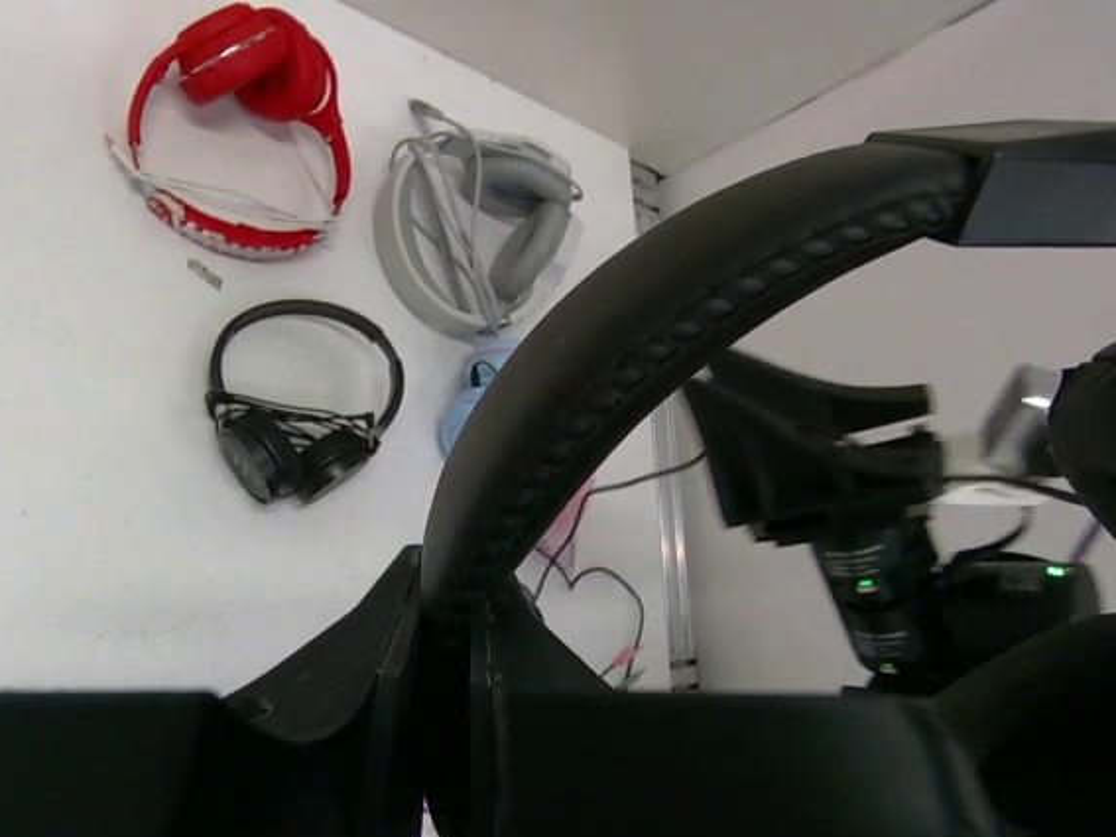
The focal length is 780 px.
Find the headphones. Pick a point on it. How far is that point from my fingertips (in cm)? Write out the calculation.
Where the fingertips would meet: at (454, 566), depth ≈ 14.9 cm
Headphones: at (282, 451), depth ≈ 55.7 cm
Ahead = object depth - fingertip depth = 55.7 - 14.9 = 40.8 cm
Right of the fingertips ≈ -14.1 cm
Down from the fingertips ≈ -3.7 cm
Straight-line distance = √(ahead² + right² + down²) = √(40.8² + (-14.1)² + (-3.7)²) = 43.3 cm
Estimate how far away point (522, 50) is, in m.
0.817
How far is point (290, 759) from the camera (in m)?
0.044
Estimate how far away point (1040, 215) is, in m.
0.084
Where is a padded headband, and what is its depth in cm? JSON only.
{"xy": [292, 306], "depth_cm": 63.1}
